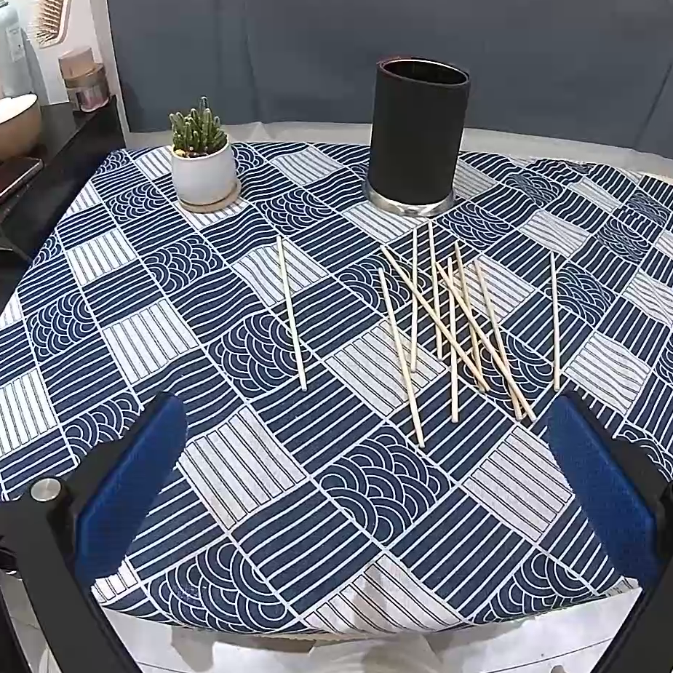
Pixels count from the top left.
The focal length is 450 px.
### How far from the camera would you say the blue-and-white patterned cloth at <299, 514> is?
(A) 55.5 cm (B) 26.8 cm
B

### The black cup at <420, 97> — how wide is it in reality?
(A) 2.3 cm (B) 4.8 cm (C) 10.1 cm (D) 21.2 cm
C

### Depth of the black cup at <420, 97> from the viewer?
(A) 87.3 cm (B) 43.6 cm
B

